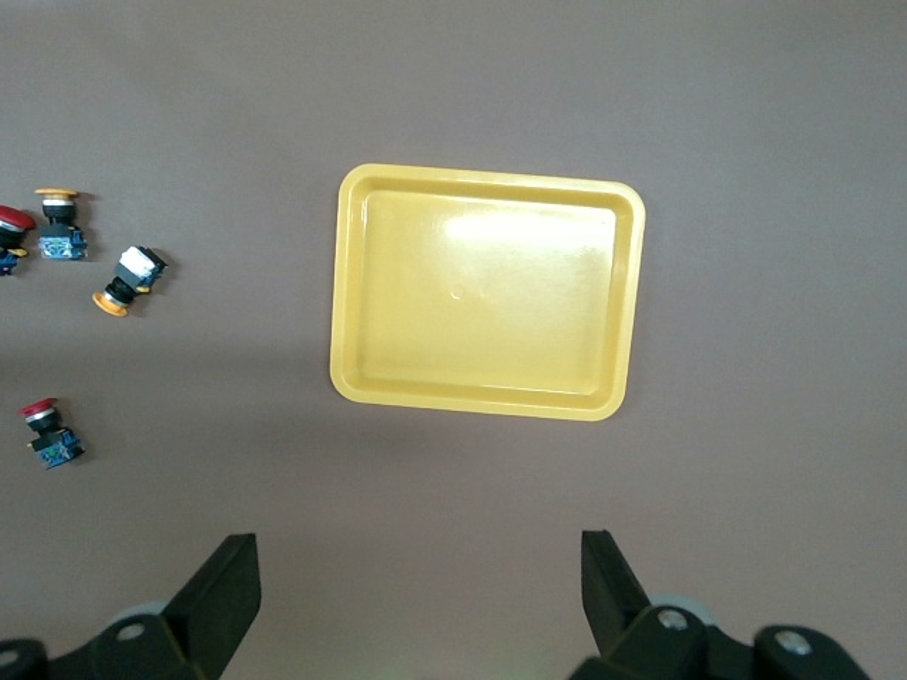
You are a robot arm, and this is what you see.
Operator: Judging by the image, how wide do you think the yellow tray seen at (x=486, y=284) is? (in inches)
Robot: 13.0 inches
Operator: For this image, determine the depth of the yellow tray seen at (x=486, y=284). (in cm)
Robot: 62.8 centimetres
